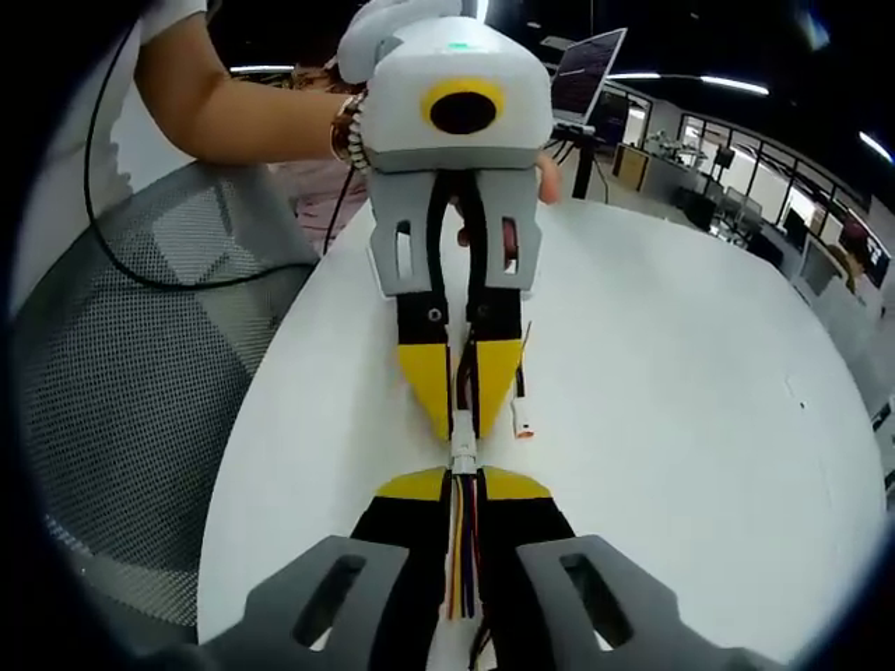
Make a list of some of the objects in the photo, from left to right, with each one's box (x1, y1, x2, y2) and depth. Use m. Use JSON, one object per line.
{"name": "white wire connector", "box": [450, 410, 477, 475], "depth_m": 0.129}
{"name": "white wire connector", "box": [510, 397, 534, 439], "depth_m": 0.169}

